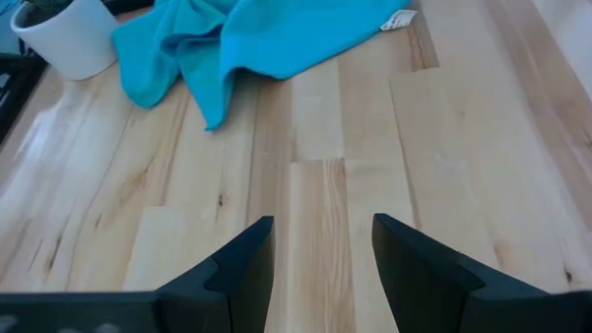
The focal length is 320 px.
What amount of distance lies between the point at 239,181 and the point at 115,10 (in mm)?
364

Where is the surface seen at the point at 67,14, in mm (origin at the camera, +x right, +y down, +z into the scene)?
(-245, -163, 339)

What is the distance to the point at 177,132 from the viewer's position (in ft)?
1.007

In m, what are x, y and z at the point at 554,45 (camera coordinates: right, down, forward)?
(0.209, -0.097, 0.260)

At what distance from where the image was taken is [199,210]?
25.5 centimetres

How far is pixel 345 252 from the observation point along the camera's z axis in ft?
0.695

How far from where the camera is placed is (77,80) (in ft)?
1.296

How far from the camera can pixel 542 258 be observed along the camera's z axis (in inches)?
7.26

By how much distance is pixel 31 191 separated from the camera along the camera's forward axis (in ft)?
1.021

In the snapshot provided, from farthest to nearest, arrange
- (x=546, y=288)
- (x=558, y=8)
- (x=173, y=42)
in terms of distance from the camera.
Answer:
(x=173, y=42), (x=558, y=8), (x=546, y=288)

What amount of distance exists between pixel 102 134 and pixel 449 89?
1.103 ft

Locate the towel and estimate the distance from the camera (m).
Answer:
(260, 33), 0.341 m

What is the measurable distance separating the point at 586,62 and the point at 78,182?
44.6 centimetres

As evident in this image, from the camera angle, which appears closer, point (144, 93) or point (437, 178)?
point (437, 178)

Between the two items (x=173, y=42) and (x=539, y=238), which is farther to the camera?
(x=173, y=42)

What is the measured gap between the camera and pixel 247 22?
338 millimetres

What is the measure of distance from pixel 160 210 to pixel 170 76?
0.156 meters

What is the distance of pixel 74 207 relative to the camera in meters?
0.287
